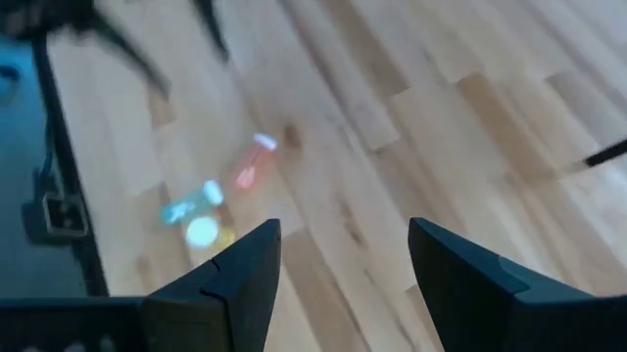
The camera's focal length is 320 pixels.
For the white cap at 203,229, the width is 3.6 centimeters.
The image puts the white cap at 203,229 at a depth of 34.5 centimeters.
